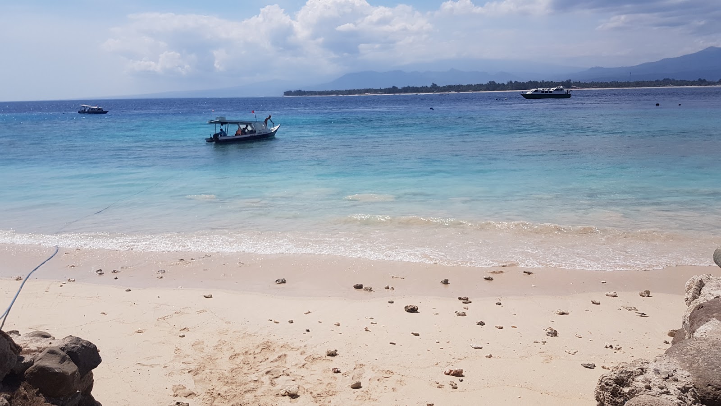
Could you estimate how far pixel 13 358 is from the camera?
3.13 meters

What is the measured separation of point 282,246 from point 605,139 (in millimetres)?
22529

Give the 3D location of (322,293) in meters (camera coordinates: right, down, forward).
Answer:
(-0.54, 1.30, 7.19)

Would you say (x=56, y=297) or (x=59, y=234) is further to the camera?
(x=59, y=234)

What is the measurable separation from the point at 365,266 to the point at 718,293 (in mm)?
5104

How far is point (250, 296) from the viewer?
706 centimetres

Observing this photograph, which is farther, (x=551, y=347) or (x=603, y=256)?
(x=603, y=256)

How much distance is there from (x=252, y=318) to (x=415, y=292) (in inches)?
90.9

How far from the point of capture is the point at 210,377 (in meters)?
4.75

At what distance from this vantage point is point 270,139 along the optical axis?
108ft

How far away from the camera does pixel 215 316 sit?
20.5 ft

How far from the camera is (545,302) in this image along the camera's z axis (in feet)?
21.8

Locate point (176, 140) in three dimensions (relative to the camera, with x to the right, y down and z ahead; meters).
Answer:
(-12.35, -4.22, 33.72)

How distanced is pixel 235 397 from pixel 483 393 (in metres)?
2.18

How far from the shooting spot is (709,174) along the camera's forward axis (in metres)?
15.8

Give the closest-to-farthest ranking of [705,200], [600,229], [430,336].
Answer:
[430,336]
[600,229]
[705,200]

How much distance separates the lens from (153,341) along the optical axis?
217 inches

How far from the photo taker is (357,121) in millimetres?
48094

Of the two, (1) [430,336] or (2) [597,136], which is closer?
(1) [430,336]

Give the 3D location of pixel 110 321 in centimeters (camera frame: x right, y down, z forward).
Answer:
(-303, 143, 609)

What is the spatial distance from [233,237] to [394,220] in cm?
350

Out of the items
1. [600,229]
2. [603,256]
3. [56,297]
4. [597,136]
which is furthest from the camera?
[597,136]

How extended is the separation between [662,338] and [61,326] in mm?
6839
